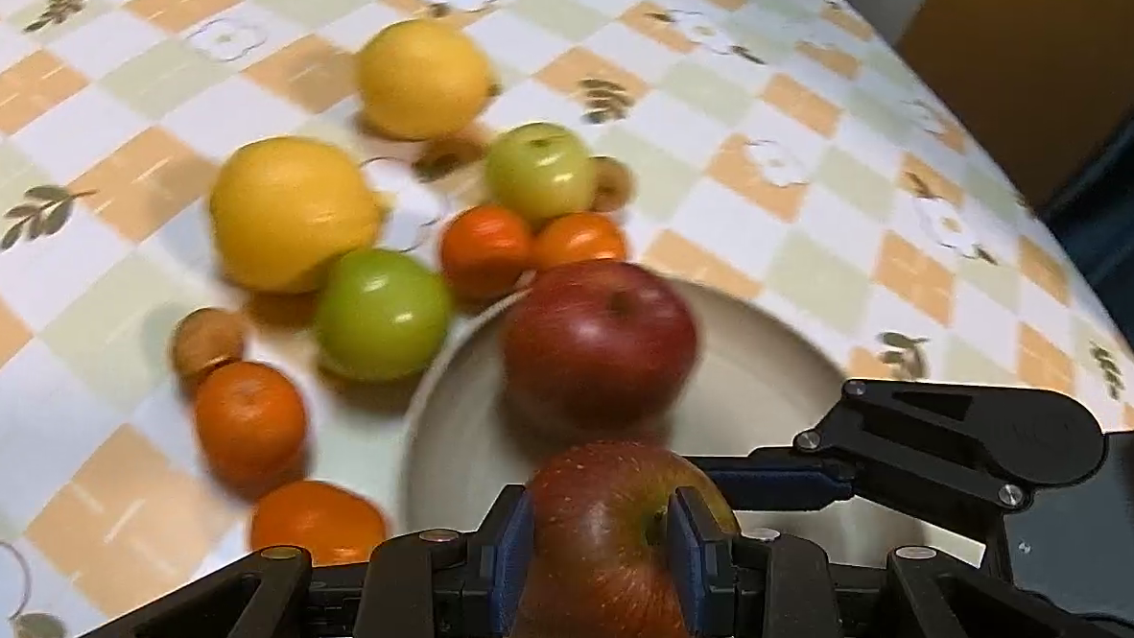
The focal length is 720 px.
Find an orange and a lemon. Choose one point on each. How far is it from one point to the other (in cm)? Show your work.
Orange: at (484, 247), depth ≈ 26.6 cm
Lemon: at (293, 203), depth ≈ 22.5 cm
Difference in the image plane ≈ 6.2 cm
Depth difference = 26.6 - 22.5 = 4.1 cm
Straight-line distance = sqrt(difference in the image plane^2 + depth difference^2) = sqrt(6.2^2 + 4.1^2) = 7.4 cm
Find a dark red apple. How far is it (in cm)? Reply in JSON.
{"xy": [602, 589], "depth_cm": 15.1}
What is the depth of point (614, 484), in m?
0.165
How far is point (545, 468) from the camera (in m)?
0.176
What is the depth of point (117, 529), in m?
0.187
